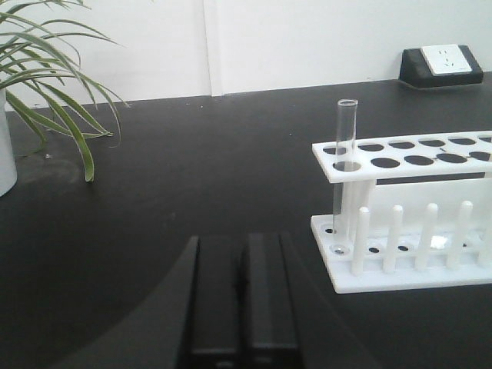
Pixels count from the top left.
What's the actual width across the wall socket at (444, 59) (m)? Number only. 0.087
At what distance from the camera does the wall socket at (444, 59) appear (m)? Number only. 0.844
